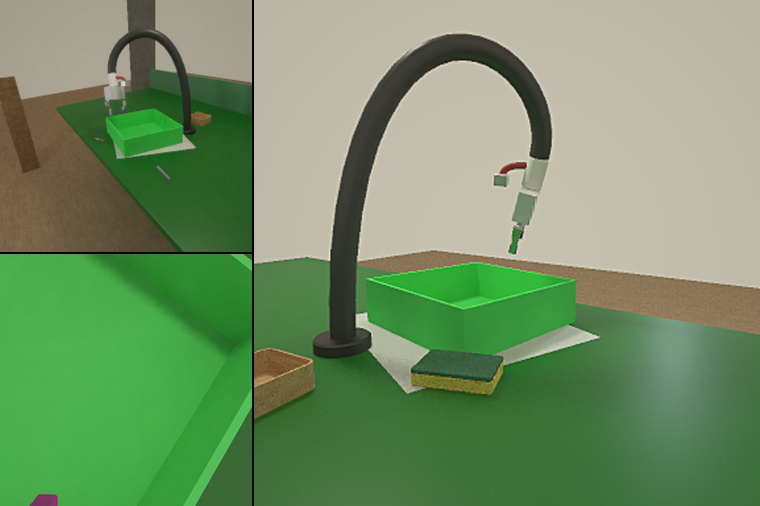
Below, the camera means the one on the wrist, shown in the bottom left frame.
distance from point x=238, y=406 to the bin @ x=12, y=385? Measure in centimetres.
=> 16.4 cm
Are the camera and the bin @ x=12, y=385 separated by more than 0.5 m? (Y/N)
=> N
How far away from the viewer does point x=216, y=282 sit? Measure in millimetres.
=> 247 mm
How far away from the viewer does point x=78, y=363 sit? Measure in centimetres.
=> 27.3 cm
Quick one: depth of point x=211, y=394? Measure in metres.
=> 0.269 m
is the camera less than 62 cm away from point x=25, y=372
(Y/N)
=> Y
